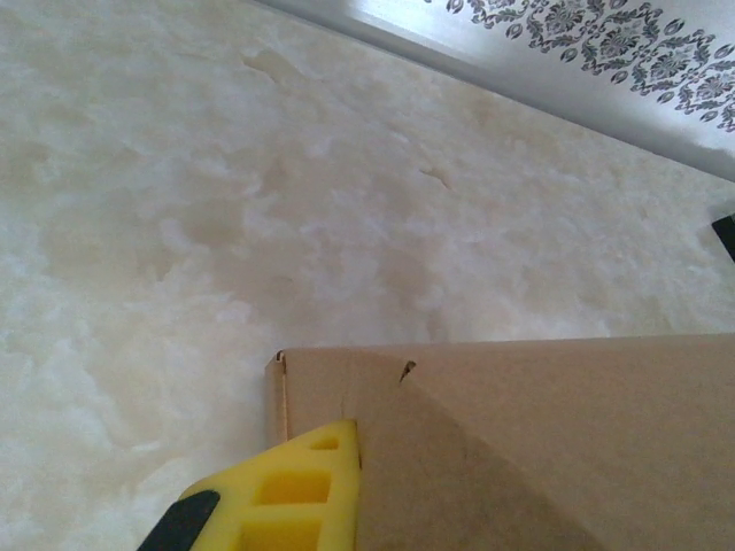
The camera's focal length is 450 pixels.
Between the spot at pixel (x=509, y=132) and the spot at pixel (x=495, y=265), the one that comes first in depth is the spot at pixel (x=495, y=265).
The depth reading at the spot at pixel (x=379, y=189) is 33.9cm.
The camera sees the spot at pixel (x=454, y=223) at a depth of 35.2cm.
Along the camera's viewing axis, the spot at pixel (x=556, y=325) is 35.1cm out.
